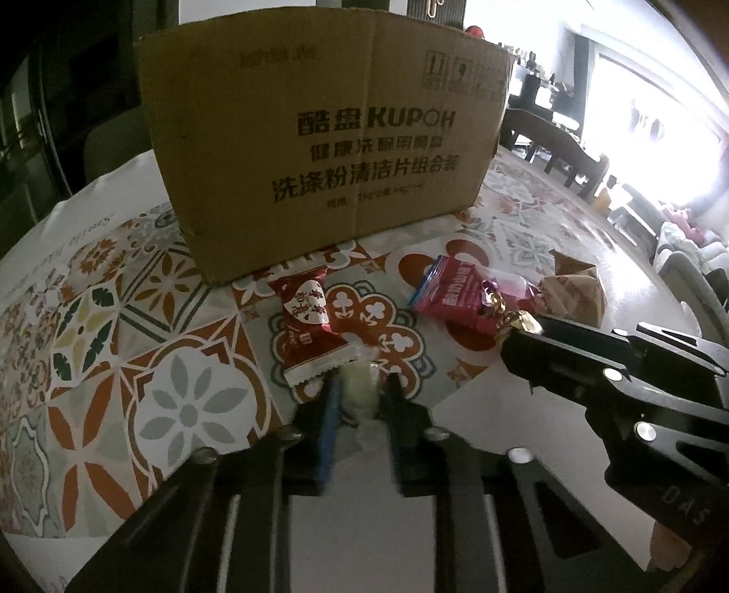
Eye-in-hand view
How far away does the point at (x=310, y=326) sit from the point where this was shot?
approx. 12.6 cm
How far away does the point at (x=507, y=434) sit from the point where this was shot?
approx. 11.6 cm
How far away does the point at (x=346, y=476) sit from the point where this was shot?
approx. 10.4 cm
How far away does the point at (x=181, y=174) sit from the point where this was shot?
approx. 9.6 cm
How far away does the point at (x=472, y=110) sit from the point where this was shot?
approx. 14.1 cm
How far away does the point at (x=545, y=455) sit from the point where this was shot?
approx. 10.8 cm
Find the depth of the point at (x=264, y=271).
approx. 17.1 cm
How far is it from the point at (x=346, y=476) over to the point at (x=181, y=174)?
approx. 15.0 cm
